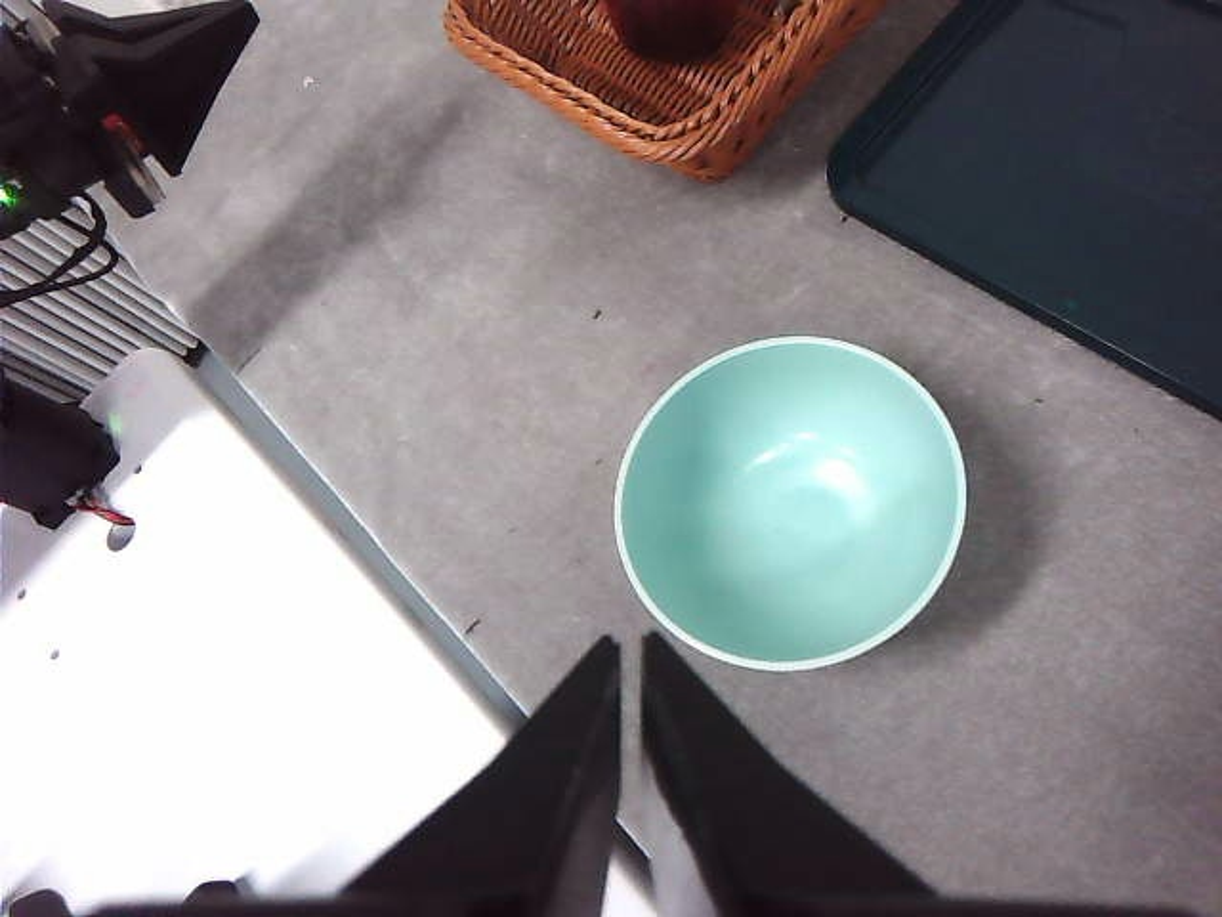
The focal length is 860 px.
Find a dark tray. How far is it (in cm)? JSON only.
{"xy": [1041, 148], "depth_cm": 36.6}
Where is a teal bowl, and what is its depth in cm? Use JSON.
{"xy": [791, 491], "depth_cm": 35.0}
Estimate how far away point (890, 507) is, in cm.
32.4
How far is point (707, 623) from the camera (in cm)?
30.5
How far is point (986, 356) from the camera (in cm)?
34.6
